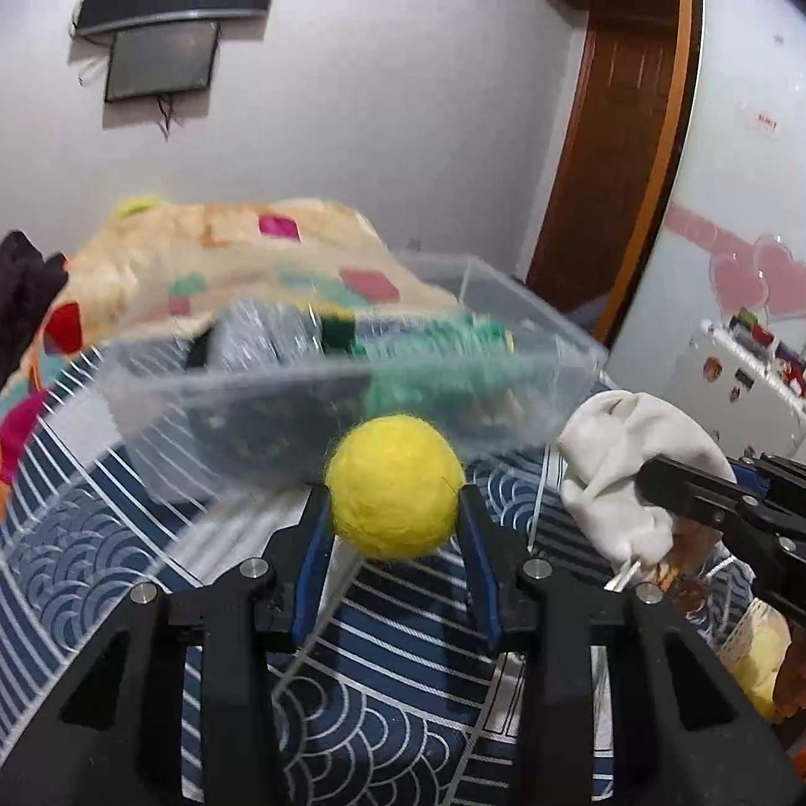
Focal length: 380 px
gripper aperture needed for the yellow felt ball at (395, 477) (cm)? Somewhere near 4.3 centimeters.
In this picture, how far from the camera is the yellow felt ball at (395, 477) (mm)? Around 110 millimeters.
